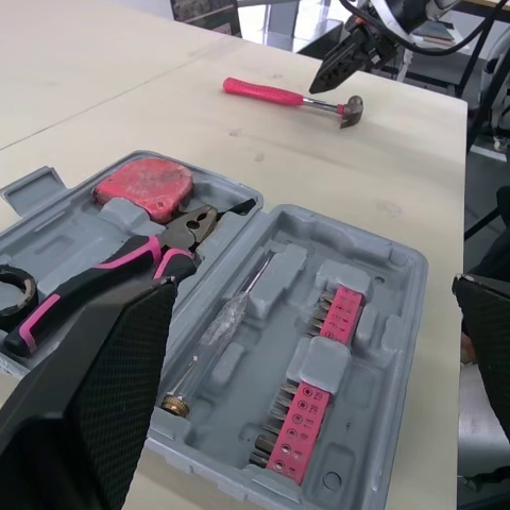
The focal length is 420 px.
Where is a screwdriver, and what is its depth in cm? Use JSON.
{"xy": [218, 334], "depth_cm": 22.3}
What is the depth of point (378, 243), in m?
0.30
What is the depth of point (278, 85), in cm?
56.8
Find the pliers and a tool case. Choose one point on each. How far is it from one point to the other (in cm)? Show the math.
Pliers: pixel (166, 252), depth ≈ 25.9 cm
Tool case: pixel (65, 234), depth ≈ 26.7 cm
Offset across the image ≈ 6.9 cm
Depth offset = 26.7 - 25.9 = 0.8 cm
Distance = sqrt(offset across the image^2 + depth offset^2) = sqrt(6.9^2 + 0.8^2) = 6.9 cm
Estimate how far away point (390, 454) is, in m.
0.18
